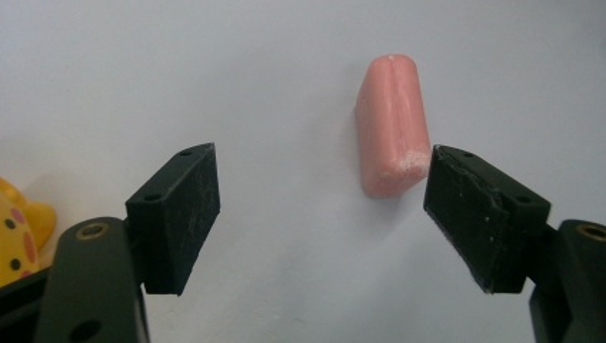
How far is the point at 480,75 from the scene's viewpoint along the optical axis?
241mm

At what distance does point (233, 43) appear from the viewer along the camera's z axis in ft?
0.818

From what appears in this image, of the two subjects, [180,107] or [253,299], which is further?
[180,107]

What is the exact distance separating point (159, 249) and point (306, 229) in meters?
0.134

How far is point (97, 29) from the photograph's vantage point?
0.253 meters

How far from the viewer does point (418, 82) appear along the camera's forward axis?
0.586 feet

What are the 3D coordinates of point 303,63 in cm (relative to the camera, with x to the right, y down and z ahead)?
(0.0, -8.5, 24.3)

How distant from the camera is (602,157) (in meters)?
0.220

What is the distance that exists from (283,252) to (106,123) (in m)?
0.160

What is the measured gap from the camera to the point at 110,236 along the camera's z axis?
69 millimetres

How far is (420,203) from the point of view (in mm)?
209

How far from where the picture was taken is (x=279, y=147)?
22.0cm

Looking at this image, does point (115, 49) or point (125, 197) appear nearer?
point (125, 197)

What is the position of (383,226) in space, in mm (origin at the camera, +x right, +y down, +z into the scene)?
(53, 36, 204)

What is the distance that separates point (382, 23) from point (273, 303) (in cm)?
22.9

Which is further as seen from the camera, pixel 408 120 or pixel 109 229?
pixel 408 120

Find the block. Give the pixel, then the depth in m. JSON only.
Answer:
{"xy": [392, 125], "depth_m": 0.169}

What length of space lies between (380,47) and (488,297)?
0.193 metres
